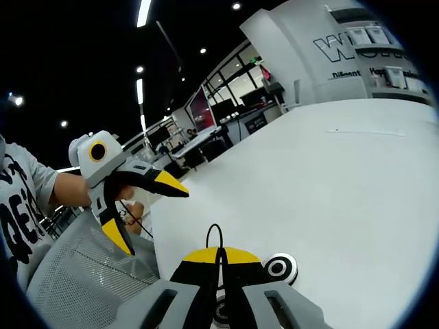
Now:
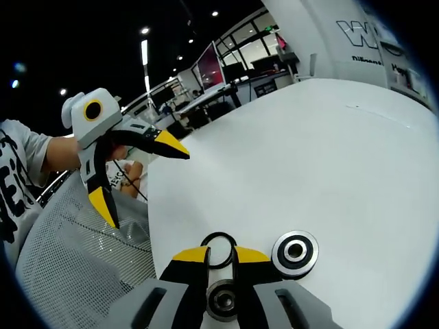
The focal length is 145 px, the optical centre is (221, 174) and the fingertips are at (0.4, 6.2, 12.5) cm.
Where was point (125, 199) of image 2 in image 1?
[132, 234]
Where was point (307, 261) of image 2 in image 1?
[287, 275]
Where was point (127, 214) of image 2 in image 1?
[135, 249]
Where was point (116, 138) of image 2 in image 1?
[121, 179]
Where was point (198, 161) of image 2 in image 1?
[198, 201]
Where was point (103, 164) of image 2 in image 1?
[113, 199]
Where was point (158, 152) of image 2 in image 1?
[160, 191]
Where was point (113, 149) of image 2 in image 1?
[120, 188]
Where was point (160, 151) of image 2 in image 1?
[161, 191]
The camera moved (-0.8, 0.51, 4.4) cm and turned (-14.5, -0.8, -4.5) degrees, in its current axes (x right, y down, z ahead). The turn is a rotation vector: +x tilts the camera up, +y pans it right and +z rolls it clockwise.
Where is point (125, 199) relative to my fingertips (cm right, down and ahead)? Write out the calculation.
In image 1: (132, 234)
Lens distortion: too large to triangulate
Depth ~ 26.6 cm
Right of the camera ~ -21.0 cm
Down from the camera ~ 5.4 cm
Offset = (right, down, depth) - fingertips = (-21.0, 5.4, 26.6) - (0.4, 6.2, 12.5) = (-21.4, -0.8, 14.1) cm
Would the fingertips close on that exact spot? no
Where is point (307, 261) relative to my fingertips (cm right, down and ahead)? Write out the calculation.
In image 1: (287, 275)
Lens distortion: too large to triangulate
Depth ~ 8.6 cm
Right of the camera ~ 6.9 cm
Down from the camera ~ 7.0 cm
Offset = (right, down, depth) - fingertips = (6.9, 7.0, 8.6) - (0.4, 6.2, 12.5) = (6.5, 0.8, -3.9) cm
Would the fingertips close on that exact spot? no
